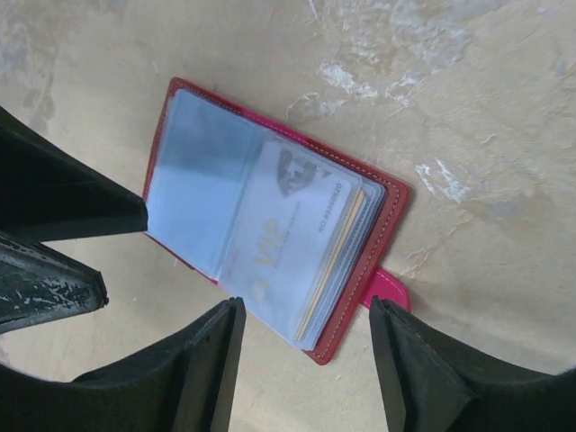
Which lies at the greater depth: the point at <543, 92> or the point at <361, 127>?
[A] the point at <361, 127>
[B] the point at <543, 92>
[A]

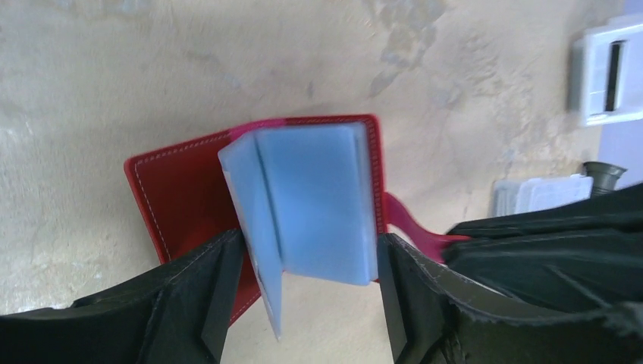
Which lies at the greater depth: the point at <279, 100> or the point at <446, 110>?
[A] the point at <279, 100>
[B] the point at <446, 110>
[B]

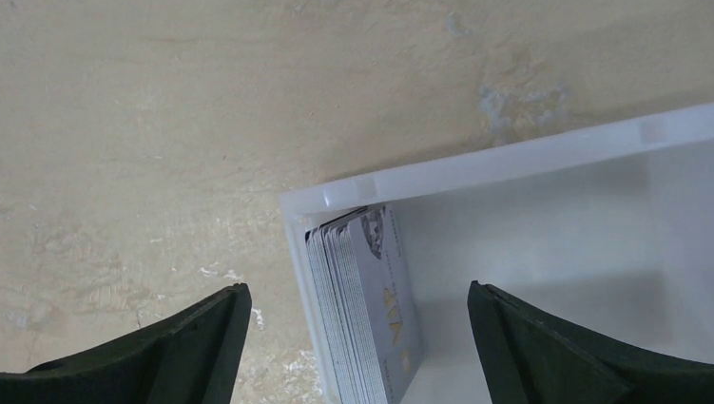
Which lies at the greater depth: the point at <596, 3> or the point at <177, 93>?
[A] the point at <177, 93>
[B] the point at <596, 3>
[A]

